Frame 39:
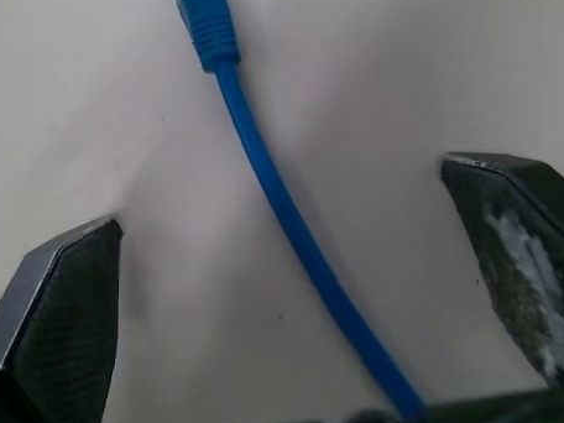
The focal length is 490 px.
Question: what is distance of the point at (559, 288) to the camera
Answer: It's 2.7 inches away.

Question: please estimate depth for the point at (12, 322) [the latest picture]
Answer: Roughly 2.5 inches.

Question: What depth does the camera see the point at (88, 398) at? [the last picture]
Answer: About 3.0 inches.

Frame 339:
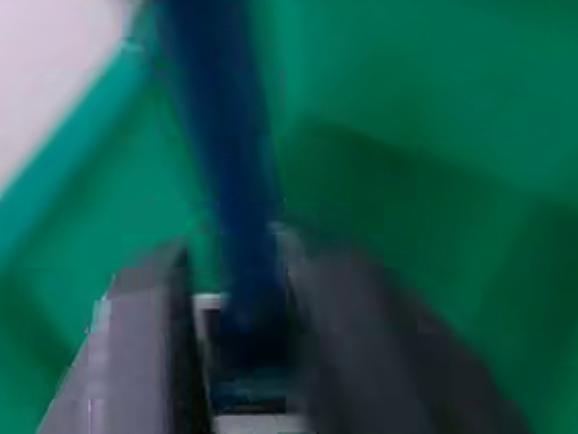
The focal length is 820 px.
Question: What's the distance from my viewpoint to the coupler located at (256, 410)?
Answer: That's 3.7 inches.

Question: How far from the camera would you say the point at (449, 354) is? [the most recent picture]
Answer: 3.1 inches from the camera.

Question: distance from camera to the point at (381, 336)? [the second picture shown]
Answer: The camera is 3.1 inches from the point at (381, 336).

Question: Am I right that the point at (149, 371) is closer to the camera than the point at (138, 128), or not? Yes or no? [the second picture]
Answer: yes

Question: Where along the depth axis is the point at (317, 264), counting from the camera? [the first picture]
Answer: Estimated at 4.0 inches.

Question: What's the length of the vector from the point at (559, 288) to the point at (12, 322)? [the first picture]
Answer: 2.9 inches or so.

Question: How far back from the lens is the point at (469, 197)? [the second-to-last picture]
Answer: It's about 3.7 inches away.

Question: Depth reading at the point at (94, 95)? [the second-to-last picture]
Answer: 4.4 inches from the camera.

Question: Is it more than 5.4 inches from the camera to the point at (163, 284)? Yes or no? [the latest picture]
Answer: no

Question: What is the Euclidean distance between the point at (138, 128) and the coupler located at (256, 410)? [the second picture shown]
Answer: Estimated: 4.2 inches.

